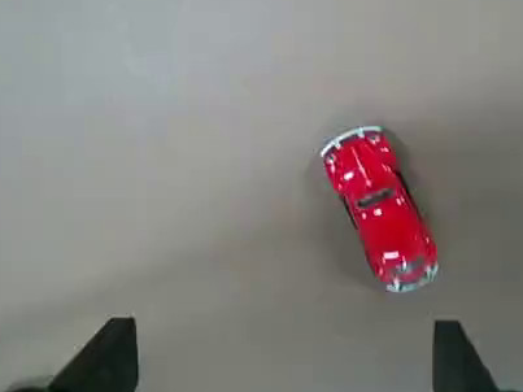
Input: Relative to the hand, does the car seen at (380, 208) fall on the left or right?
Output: For the car seen at (380, 208), it's right.
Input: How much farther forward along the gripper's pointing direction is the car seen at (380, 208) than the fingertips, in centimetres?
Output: 16.6 cm along the approach axis.
